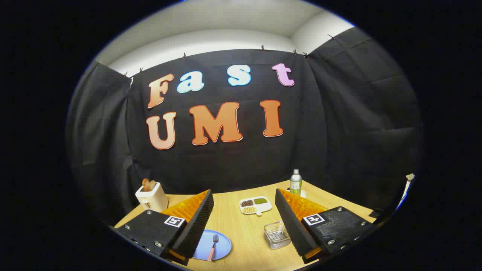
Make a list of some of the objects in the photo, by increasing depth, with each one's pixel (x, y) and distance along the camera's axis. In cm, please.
- white divided tray: [266, 206], 50.7 cm
- bottle with green label: [296, 179], 51.3 cm
- orange letter: [157, 86], 75.8 cm
- orange letter: [152, 122], 77.4 cm
- light blue letter: [192, 81], 79.3 cm
- orange letter: [226, 118], 83.3 cm
- light blue letter: [239, 74], 83.7 cm
- orange letter: [273, 128], 87.6 cm
- pink letter: [282, 71], 88.1 cm

